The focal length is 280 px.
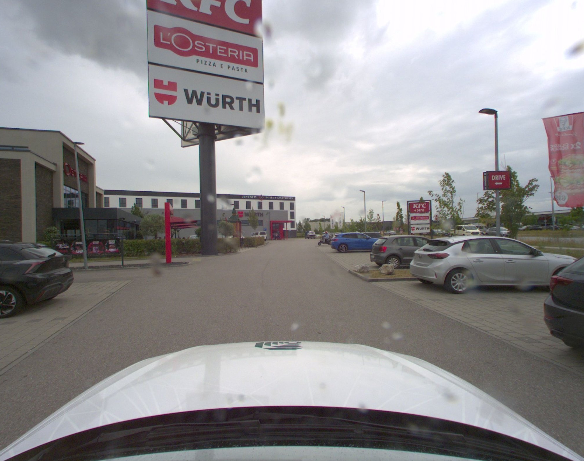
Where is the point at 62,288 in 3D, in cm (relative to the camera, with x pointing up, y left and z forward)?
(-132, 529, 615)

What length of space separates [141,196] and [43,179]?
63.5 meters

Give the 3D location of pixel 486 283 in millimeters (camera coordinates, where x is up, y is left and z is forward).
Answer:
(-1327, -4818, 7400)

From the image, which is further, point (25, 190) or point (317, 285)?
point (25, 190)

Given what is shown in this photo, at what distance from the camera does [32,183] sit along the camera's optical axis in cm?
1736

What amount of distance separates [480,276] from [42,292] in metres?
10.0

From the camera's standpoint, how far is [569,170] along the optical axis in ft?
42.4

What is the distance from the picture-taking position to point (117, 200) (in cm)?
7434

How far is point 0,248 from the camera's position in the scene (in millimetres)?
5380

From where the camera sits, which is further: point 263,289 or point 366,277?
point 366,277

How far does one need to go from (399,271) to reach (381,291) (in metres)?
3.78

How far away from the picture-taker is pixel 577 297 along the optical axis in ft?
11.1

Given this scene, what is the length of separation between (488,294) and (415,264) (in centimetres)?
178

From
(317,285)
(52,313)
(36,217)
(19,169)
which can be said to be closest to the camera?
(52,313)

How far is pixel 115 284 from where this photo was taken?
29.5 feet

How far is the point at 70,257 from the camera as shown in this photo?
6546 mm

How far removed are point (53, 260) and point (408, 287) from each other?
8713 millimetres

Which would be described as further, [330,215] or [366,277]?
[330,215]

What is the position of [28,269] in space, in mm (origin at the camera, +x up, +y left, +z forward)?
(-776, 5350, 5386)

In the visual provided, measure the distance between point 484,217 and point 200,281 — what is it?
15.0m

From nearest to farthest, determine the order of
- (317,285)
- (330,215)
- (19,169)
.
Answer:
(317,285) → (19,169) → (330,215)

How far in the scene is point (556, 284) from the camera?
11.9ft

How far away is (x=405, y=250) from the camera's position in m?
12.3
